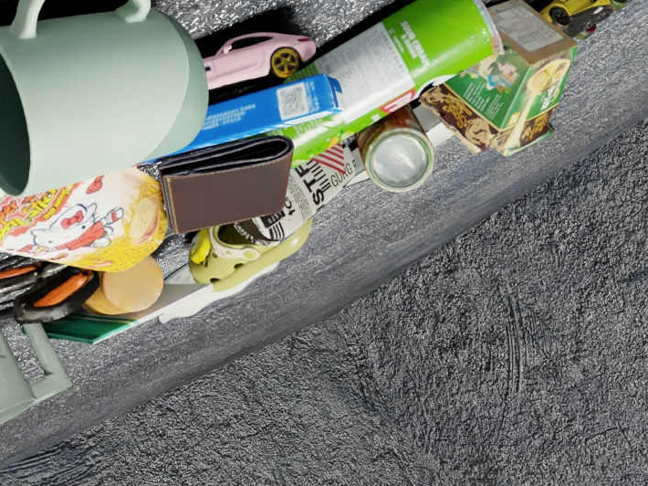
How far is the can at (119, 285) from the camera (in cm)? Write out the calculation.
Edge pixels: (84, 305), (163, 277)
Physical span ~ 8.5 cm
Span in pixels = sqrt((163 - 84)**2 + (305 - 277)**2) = 84 px
Focal length ~ 840 px
Depth = focal length * physical span / span in pixels = 840 * 8.5 / 84 = 85.0 cm
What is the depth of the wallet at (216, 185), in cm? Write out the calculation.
Edge pixels: (162, 195), (291, 166)
Physical span ~ 9.8 cm
Span in pixels = sqrt((291 - 162)**2 + (195 - 166)**2) = 132 px
Depth = focal length * physical span / span in pixels = 840 * 9.8 / 132 = 62.4 cm
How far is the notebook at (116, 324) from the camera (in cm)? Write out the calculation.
Edge pixels: (48, 337), (208, 287)
Physical span ~ 19.0 cm
Span in pixels = sqrt((208 - 48)**2 + (337 - 287)**2) = 168 px
Depth = focal length * physical span / span in pixels = 840 * 19.0 / 168 = 95.0 cm
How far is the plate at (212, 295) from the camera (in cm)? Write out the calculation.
Edge pixels: (159, 322), (280, 262)
Physical span ~ 19.5 cm
Span in pixels = sqrt((280 - 159)**2 + (322 - 262)**2) = 135 px
Depth = focal length * physical span / span in pixels = 840 * 19.5 / 135 = 121.3 cm
